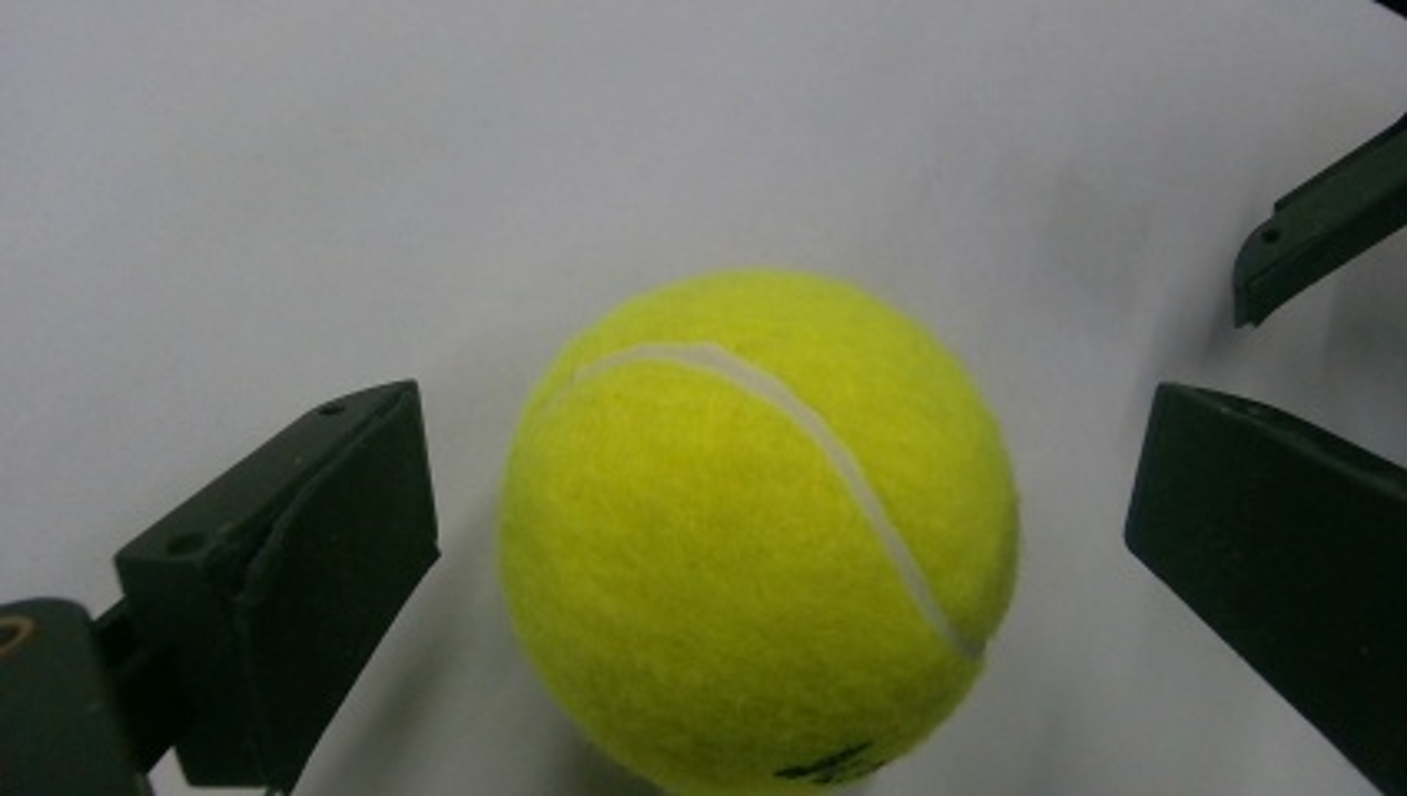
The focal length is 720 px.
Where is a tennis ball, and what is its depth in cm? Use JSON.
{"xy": [758, 515], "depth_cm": 6.9}
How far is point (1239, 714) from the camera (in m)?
0.14
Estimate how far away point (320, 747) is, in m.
0.11
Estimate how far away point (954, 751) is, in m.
0.12
